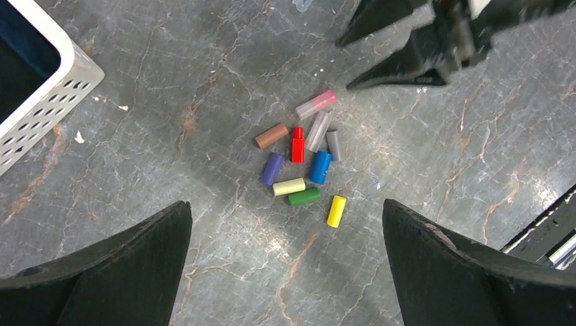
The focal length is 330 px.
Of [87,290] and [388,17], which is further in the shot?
[388,17]

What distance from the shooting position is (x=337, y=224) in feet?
1.083

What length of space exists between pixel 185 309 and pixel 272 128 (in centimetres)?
20.1

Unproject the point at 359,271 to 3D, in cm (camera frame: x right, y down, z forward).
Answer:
(7.7, 11.8, 35.2)

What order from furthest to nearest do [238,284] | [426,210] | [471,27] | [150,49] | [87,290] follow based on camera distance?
1. [426,210]
2. [238,284]
3. [150,49]
4. [471,27]
5. [87,290]

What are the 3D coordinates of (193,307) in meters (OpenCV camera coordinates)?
(-0.095, 0.146, 0.328)

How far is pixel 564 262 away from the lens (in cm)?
38.9

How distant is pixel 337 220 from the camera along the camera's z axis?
33.0 cm

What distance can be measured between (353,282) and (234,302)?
0.128 m

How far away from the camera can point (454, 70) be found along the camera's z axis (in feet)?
0.619

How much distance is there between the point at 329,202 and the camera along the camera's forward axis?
0.336 meters

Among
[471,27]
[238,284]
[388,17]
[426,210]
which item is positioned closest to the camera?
[471,27]

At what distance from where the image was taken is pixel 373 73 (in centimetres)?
24.0

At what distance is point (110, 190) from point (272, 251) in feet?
0.538

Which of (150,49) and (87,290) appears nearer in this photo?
(87,290)

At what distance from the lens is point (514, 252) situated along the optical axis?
38.0 centimetres

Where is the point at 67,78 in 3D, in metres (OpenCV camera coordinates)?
(-0.152, -0.058, 0.226)

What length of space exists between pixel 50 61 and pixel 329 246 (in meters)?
0.284

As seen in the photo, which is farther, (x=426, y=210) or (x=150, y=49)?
(x=426, y=210)

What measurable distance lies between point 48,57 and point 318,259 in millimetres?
286

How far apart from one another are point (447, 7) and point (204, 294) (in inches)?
12.35

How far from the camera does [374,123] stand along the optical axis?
332 mm

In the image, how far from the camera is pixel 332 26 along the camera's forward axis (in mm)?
312
